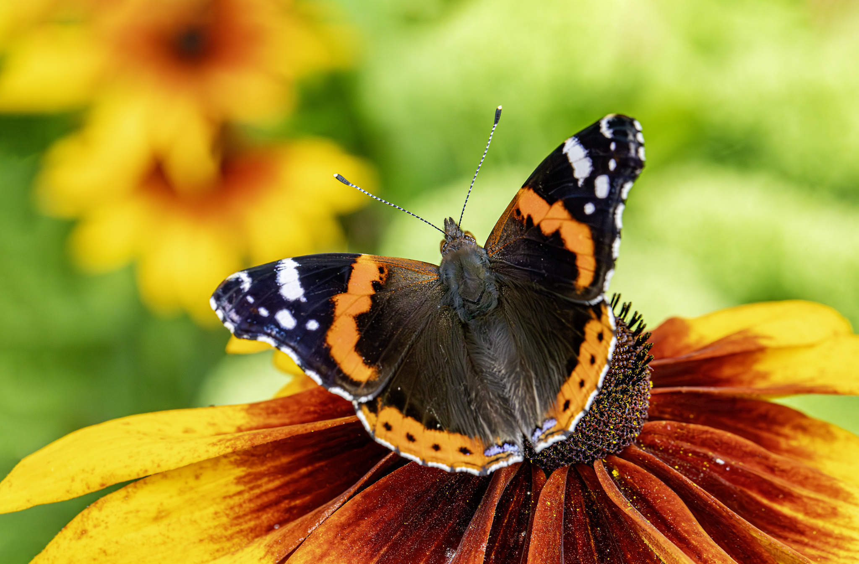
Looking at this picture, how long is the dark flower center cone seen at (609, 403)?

1 in

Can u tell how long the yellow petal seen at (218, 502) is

2 in

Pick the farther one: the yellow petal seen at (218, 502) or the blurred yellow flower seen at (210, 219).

the blurred yellow flower

